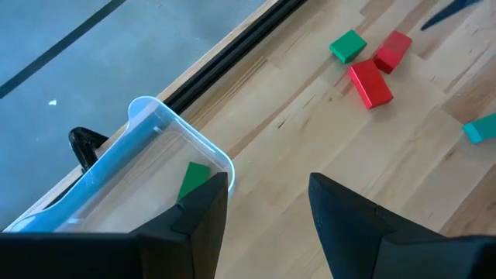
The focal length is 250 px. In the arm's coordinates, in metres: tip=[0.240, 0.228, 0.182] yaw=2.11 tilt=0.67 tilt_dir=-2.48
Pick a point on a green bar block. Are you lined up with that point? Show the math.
Green bar block: pixel (479, 129)
Spot straight below the gripper: (274, 210)
Offset right in the picture ~ 0.241 m
Offset up in the picture ~ 0.089 m
Picture right, in the arm's axes = (cos(yaw), sin(yaw)) = (cos(2.11), sin(2.11)) = (-0.513, 0.858)
Picture up, in the arm's axes = (-sin(yaw), cos(yaw)) = (-0.858, -0.513)
Move = offset right * picture right + offset up * picture up = 0.241 * (-0.513, 0.858) + 0.089 * (-0.858, -0.513) = (-0.200, 0.161) m
Target = tip + move = (0.240, 0.228) + (-0.200, 0.161) = (0.040, 0.389) m
Distance to move = sqrt((-0.200)**2 + 0.161**2) = 0.257 m
Lined up (within 0.02 m)? 0.257 >= 0.02, so no
